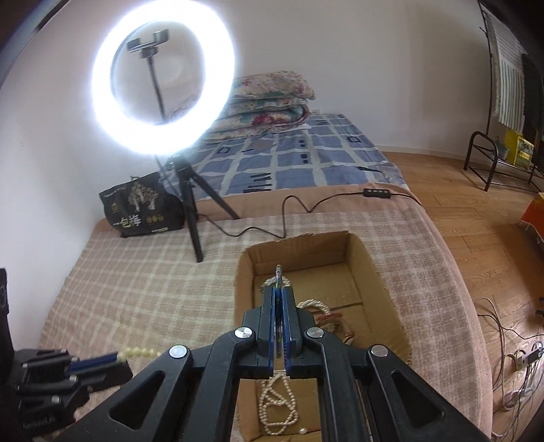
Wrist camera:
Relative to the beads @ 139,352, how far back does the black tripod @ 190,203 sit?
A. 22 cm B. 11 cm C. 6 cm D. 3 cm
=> B.
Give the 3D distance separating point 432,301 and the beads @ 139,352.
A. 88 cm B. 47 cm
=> B.
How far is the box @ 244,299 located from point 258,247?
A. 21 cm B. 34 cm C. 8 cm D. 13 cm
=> C.
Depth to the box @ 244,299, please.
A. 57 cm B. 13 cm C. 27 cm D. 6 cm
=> C.
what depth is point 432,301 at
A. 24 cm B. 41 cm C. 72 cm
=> A.
